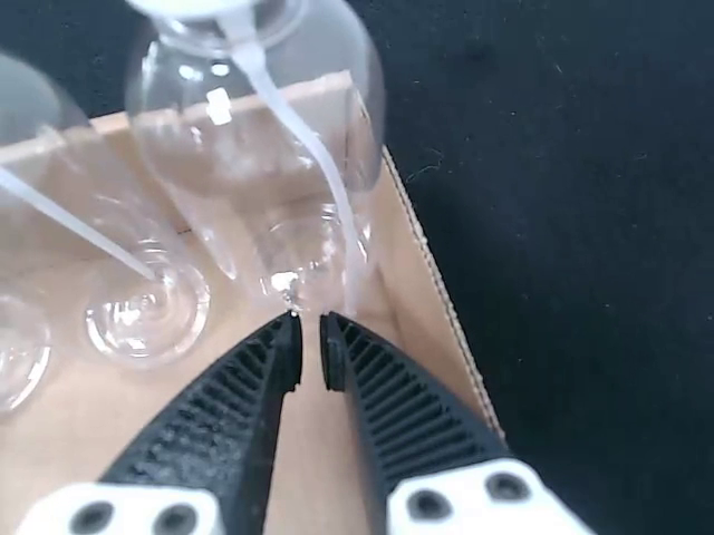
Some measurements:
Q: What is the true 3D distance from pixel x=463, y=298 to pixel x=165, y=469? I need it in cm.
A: 10.0
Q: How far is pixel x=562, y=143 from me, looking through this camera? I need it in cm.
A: 17.3
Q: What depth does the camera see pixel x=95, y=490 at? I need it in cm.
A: 7.7
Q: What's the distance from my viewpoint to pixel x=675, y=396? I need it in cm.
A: 14.3
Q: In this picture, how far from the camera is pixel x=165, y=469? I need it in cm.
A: 8.3
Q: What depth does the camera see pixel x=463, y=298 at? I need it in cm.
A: 15.6
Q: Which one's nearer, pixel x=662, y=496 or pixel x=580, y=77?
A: pixel x=662, y=496
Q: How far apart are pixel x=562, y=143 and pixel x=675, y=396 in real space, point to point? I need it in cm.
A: 8.6
